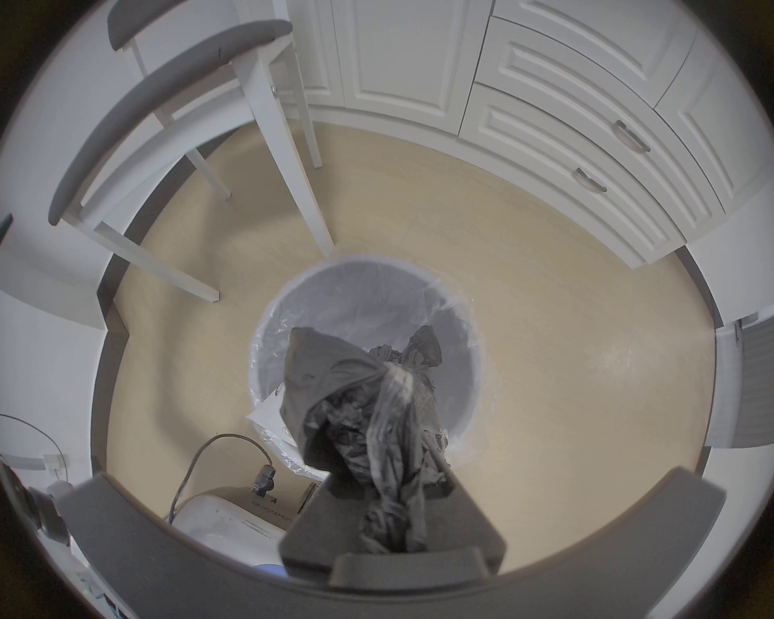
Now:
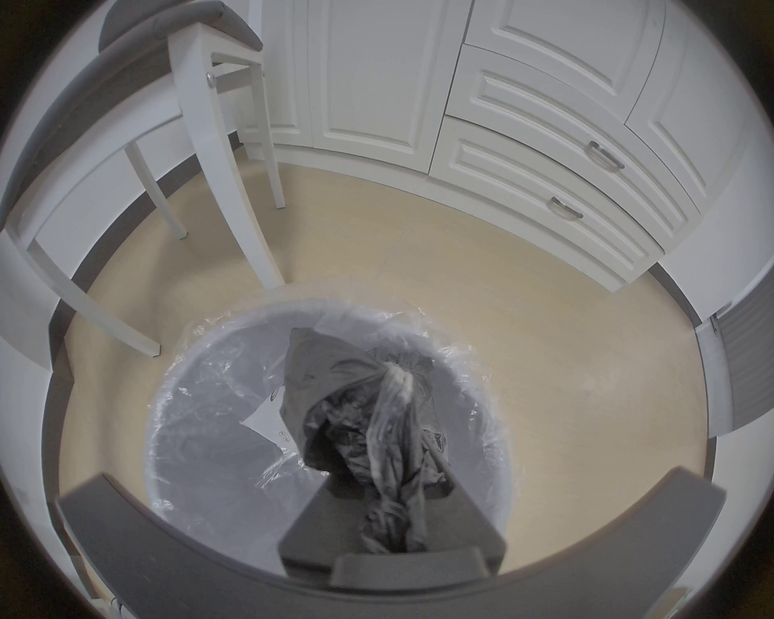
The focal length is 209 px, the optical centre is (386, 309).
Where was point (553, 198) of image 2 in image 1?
[578, 169]
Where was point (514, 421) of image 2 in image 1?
[512, 365]
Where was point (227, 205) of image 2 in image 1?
[293, 183]
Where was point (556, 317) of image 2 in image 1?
[567, 282]
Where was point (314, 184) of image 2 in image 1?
[348, 143]
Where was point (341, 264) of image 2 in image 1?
[376, 220]
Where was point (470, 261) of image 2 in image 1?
[492, 222]
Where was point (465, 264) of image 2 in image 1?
[486, 224]
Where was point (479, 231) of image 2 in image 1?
[505, 193]
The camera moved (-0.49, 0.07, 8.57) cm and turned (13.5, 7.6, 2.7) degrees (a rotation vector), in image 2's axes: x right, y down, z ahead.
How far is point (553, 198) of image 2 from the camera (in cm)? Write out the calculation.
In image 1: (578, 169)
Lens distortion: too large to triangulate
Estimated depth ≈ 43.2 cm
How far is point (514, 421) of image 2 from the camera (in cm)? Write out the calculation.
In image 1: (512, 365)
Lens distortion: too large to triangulate
Estimated depth ≈ 32.7 cm
